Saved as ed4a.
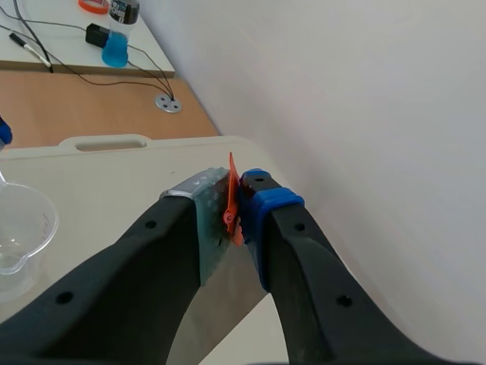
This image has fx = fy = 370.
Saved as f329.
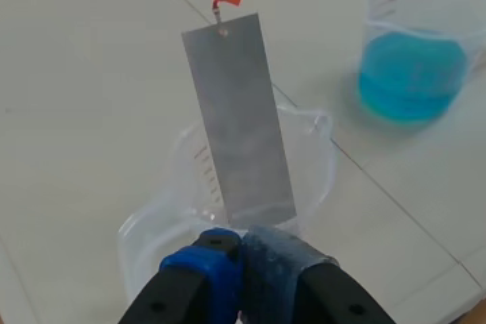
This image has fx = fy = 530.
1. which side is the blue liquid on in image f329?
right
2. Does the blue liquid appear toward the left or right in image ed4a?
left
